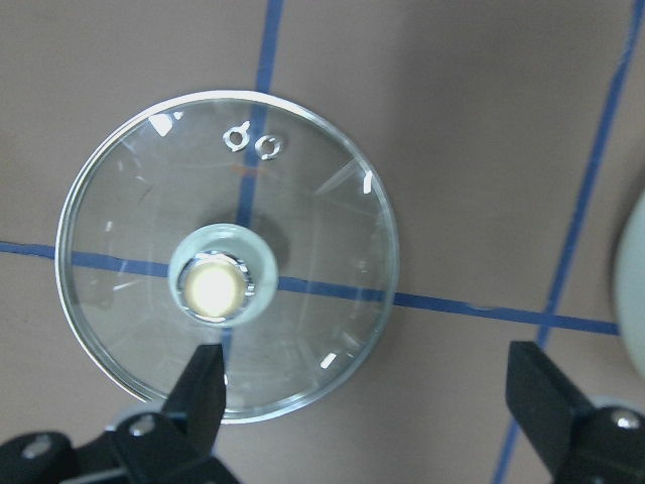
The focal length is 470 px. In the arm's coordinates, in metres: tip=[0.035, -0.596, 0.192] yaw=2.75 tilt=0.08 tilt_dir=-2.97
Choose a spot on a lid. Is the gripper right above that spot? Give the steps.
Lid: pixel (302, 332)
Going straight down, the gripper lands at: (335, 255)
Error right in the picture ≈ -0.024 m
Error up in the picture ≈ -0.057 m
Picture right, in the arm's axes = (cos(yaw), sin(yaw)) = (cos(2.75), sin(2.75)) = (-0.924, 0.382)
Picture up, in the arm's axes = (-sin(yaw), cos(yaw)) = (-0.382, -0.924)
Move = error right · picture right + error up · picture up = -0.024 · (-0.924, 0.382) + (-0.057) · (-0.382, -0.924) = (0.044, 0.044) m
Target = tip + move = (0.035, -0.596) + (0.044, 0.044) = (0.079, -0.552) m
Length of the move = √(0.044² + 0.044²) = 0.062 m
Lined up (within 0.02 m)? 0.062 ≥ 0.02, so no
